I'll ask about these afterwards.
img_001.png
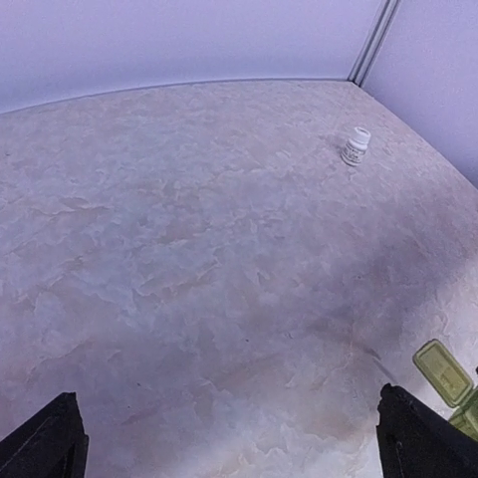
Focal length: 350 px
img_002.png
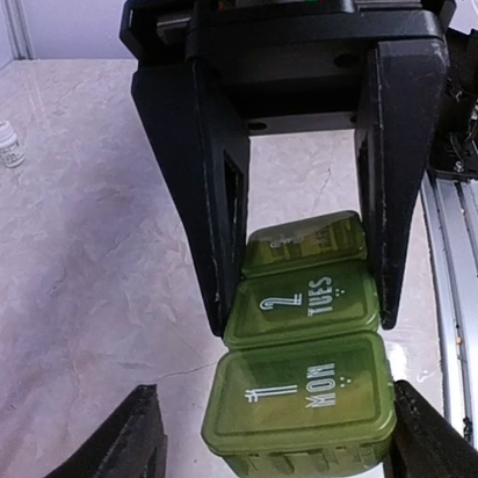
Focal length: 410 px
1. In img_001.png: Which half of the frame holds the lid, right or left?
Right
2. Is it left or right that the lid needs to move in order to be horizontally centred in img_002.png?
Left
